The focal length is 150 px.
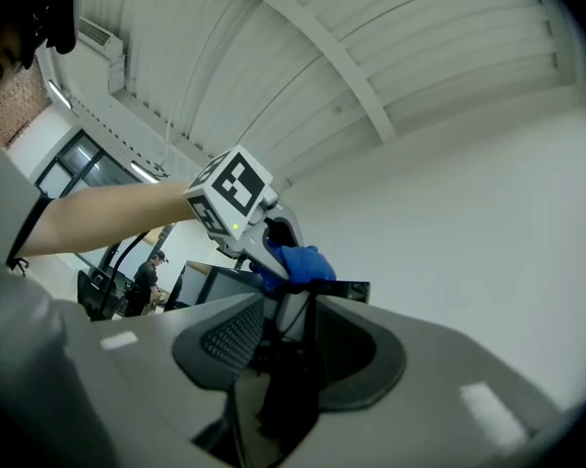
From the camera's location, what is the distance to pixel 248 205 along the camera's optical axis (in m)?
0.176

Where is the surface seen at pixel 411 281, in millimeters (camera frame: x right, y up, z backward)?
(425, -178, -464)

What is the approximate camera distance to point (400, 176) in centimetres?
69.2

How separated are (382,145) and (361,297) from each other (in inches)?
44.63

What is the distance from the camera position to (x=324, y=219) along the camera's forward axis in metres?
0.986

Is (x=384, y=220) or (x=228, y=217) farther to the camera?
(x=384, y=220)

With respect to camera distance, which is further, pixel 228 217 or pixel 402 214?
pixel 402 214

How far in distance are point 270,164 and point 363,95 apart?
1143 mm

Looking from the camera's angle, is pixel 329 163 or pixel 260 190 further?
pixel 329 163

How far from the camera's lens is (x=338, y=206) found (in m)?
0.947

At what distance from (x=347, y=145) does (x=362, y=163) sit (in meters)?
0.310

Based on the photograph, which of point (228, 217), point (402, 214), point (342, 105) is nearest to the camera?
point (228, 217)

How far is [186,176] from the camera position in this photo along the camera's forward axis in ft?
7.303

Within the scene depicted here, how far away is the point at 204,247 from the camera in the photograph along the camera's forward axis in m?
2.990

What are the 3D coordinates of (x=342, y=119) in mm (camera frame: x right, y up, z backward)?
(385, 875, -966)

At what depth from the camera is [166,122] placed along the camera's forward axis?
1270 millimetres

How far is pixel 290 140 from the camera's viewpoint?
1.260 meters

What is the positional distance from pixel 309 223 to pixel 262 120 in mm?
1009

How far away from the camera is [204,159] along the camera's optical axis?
1640mm

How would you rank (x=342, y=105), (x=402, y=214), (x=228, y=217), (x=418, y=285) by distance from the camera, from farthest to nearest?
(x=342, y=105), (x=402, y=214), (x=418, y=285), (x=228, y=217)

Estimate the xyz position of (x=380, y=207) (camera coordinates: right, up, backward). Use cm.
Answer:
(44.6, 13.0, -71.5)

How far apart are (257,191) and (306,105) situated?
3.951 ft

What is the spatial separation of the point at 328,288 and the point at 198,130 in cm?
202.2
